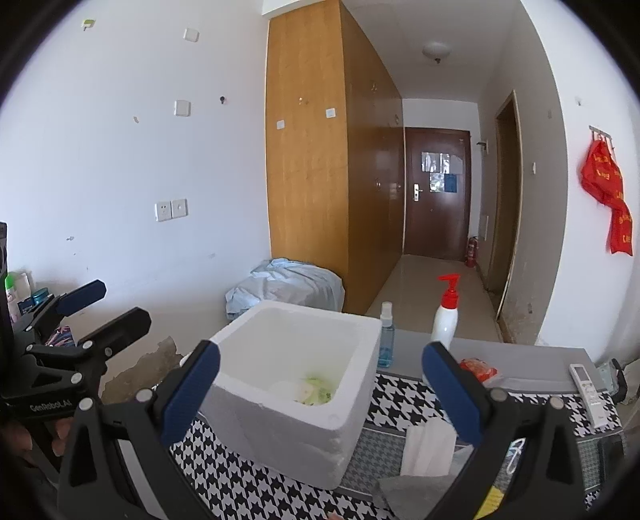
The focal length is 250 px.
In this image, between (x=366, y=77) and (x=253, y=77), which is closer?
(x=253, y=77)

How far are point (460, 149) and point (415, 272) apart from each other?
201.0 cm

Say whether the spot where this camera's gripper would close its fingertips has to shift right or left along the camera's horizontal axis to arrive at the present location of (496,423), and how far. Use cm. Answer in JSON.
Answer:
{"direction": "right", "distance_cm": 5.2}

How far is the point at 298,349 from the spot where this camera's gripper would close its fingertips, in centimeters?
22.9

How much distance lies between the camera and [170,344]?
3.470ft

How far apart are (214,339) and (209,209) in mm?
1135

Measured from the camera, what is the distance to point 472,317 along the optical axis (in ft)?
6.203

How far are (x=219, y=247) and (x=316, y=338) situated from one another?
1.155 metres

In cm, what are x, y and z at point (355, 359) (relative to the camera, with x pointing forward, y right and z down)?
(23.0, 3.4, 8.5)

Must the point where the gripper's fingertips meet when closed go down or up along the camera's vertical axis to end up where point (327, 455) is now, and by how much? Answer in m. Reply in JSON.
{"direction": "down", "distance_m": 0.124}

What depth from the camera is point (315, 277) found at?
4.813 feet

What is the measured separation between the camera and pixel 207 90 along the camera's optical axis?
96.3 centimetres

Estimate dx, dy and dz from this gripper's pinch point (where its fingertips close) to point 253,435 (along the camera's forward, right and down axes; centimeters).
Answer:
(7.2, -6.8, 12.8)

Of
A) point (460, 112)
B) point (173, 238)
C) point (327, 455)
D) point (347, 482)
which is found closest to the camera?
point (327, 455)

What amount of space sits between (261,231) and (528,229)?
193.5 cm

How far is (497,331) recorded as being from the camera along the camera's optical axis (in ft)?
5.352

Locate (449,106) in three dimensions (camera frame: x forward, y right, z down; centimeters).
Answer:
(267.8, 194.1, -250.0)

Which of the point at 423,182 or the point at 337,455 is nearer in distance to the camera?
the point at 337,455

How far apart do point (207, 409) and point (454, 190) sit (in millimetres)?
3836

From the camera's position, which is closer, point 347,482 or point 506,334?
point 347,482

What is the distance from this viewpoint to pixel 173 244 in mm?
1032

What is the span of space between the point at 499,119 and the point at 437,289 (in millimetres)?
2054

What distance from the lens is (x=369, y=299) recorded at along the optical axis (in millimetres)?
2131

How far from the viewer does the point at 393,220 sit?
109.54 inches

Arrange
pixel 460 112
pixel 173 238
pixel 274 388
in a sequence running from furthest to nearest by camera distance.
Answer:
1. pixel 460 112
2. pixel 173 238
3. pixel 274 388

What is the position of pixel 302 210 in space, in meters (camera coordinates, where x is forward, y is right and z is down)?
(1.534, -0.117, -0.395)

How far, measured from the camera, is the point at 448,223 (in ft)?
10.856
